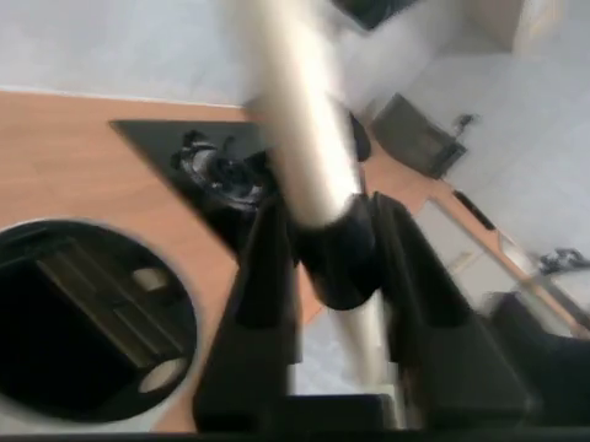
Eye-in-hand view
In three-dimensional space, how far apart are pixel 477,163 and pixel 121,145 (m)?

About 1.791 m

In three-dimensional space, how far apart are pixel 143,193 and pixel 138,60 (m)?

About 0.267 m

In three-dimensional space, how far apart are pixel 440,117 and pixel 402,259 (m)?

About 2.133 m

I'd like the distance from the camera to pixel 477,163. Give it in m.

About 1.987 m

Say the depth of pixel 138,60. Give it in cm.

About 72.1 cm

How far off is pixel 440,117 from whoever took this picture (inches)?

About 79.9 in

